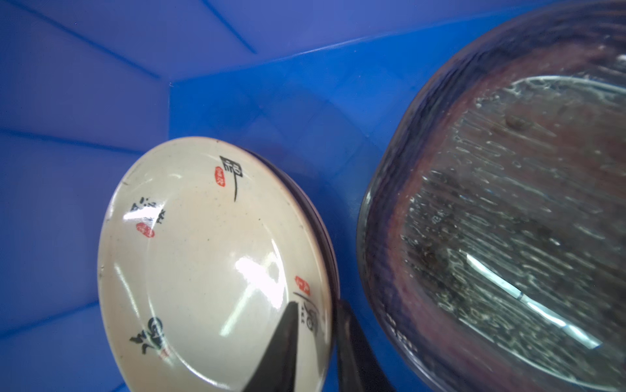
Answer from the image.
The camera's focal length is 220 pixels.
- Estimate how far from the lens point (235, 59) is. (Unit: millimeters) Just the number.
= 155
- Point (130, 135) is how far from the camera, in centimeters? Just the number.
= 15.9
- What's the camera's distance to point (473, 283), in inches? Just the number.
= 3.8
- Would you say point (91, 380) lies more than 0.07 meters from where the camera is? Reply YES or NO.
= YES.
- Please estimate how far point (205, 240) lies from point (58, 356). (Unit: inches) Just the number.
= 4.0
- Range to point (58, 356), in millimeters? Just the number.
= 124
